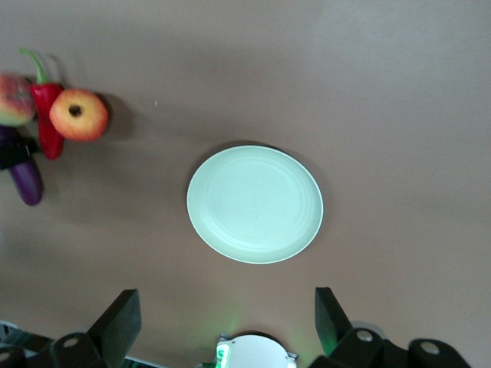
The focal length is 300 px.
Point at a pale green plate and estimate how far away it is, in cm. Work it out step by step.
Position in the image: (255, 201)
Edges: (187, 204), (322, 204)
Apparent size = 322 − 187 = 135 px
Real size ≈ 22.2 cm
Distance = focal length × real size ÷ apparent size = 300 × 22.2 ÷ 135 = 49.3 cm
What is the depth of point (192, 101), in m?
0.451
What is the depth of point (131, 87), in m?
0.455
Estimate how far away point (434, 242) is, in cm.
49.6
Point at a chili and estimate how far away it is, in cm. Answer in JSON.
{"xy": [44, 91], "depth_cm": 43.9}
